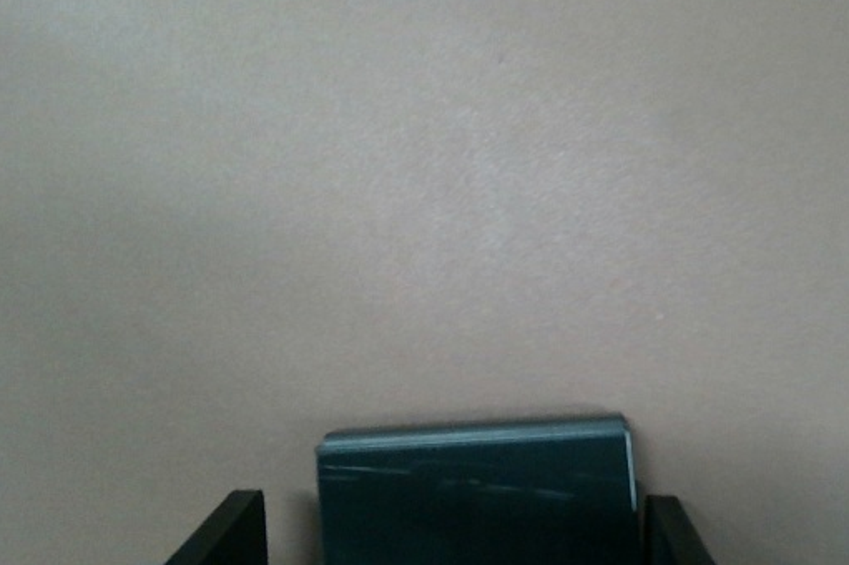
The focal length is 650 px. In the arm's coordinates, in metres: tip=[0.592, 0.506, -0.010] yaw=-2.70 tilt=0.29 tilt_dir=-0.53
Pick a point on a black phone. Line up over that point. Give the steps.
Black phone: at (474, 540)
Where the gripper would land: (460, 510)
Error right in the image ≈ 0.007 m
Error up in the image ≈ -0.002 m
Image right, in the arm's axes = (cos(yaw), sin(yaw)) = (cos(-2.70), sin(-2.70)) = (-0.904, -0.427)
Image up, in the arm's axes = (-sin(yaw), cos(yaw)) = (0.427, -0.904)
Move = error right * image right + error up * image up = 0.007 * (-0.904, -0.427) + (-0.002) * (0.427, -0.904) = (-0.007, -0.001) m
Goal = tip + move = (0.592, 0.506) + (-0.007, -0.001) = (0.585, 0.505) m
Length of the move = sqrt((-0.007)^2 + (-0.001)^2) = 0.007 m
Already lined up (within 0.02 m)? 0.007 < 0.02, so yes
